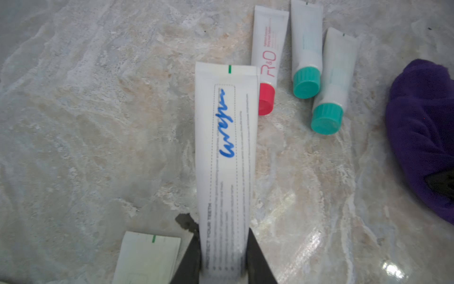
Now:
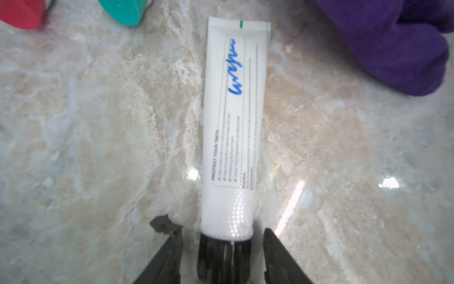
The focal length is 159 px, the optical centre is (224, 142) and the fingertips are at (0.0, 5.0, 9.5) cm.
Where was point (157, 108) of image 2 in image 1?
[325, 194]
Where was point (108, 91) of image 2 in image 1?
[295, 171]
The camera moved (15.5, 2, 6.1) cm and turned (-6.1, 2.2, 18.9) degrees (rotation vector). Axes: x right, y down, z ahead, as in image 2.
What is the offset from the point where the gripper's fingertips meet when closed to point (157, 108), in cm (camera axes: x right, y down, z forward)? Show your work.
Match in image 1: (325, 194)
Lens distortion: small
With the camera's turn undone = (325, 194) rotated by (6.1, -2.2, -18.9) degrees = (323, 142)
Disparity in x = 323 − 157 = 166 px
Pixels from centre = 323 − 224 = 99 px
Depth = (focal length × move right − pixels from centre × move ahead) / disparity = (159 × 15.5 − 99 × 6.1) / 166 = (2464.5 − 603.9) / 166 = 1860.6 / 166 = 11.2 cm
Right of the camera ≈ -4.7 cm
Down from the camera ≈ -2.2 cm
Offset = (right, down, depth) − fingertips = (-4.7, -2.2, 11.2) − (0.0, 5.0, 9.5) = (-4.7, -7.2, 1.7) cm
Is that point where the fingertips would close? no
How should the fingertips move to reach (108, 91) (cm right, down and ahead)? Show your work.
Match in image 1: (295, 171)
Lens distortion: small
With the camera's turn undone = (295, 171) rotated by (6.1, -2.2, -18.9) degrees = (290, 131)
Disparity in x = 290 − 108 = 182 px
Pixels from centre = 290 − 224 = 66 px
Depth = (focal length × move right − pixels from centre × move ahead) / disparity = (159 × 15.5 − 66 × 6.1) / 182 = (2464.5 − 402.6) / 182 = 2061.9 / 182 = 11.3 cm
Right of the camera ≈ -8.3 cm
Down from the camera ≈ -3.4 cm
Offset = (right, down, depth) − fingertips = (-8.3, -3.4, 11.3) − (0.0, 5.0, 9.5) = (-8.3, -8.4, 1.8) cm
Is that point where the fingertips would close? no
